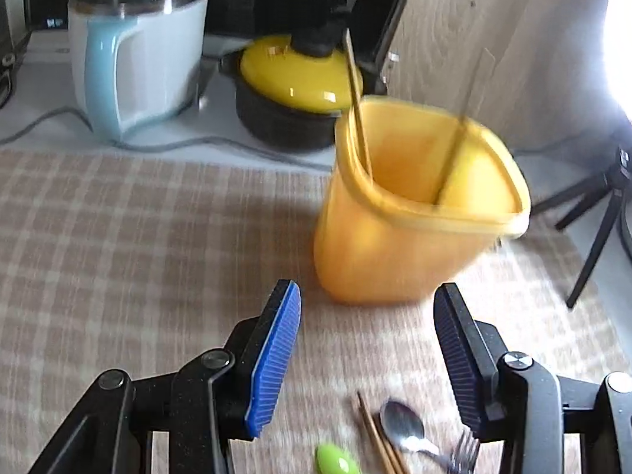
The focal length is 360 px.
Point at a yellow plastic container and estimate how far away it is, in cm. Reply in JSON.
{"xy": [411, 210], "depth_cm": 20.4}
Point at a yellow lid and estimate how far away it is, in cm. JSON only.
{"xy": [293, 92], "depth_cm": 34.7}
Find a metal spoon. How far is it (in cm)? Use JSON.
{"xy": [405, 425], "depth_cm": 24.2}
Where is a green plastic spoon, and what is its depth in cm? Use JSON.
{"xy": [340, 469], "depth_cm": 20.6}
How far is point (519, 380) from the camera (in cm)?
6.6
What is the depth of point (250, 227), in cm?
32.5
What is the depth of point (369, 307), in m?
0.31
